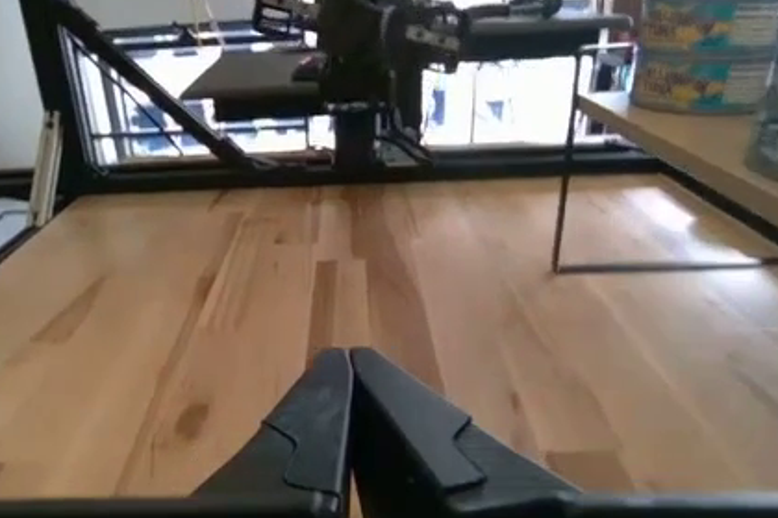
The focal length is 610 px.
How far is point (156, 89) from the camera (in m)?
0.722
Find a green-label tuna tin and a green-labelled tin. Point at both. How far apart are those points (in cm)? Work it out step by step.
Green-label tuna tin: pixel (691, 21), depth ~ 35.1 cm
Green-labelled tin: pixel (684, 84), depth ~ 36.5 cm
Gap across the image ~ 3.3 cm
Depth gap = 36.5 - 35.1 = 1.4 cm
Straight-line distance = sqrt(gap across the image**2 + depth gap**2) = sqrt(3.3**2 + 1.4**2) = 3.6 cm
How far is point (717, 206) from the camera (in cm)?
61.4
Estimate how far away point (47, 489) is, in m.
0.320
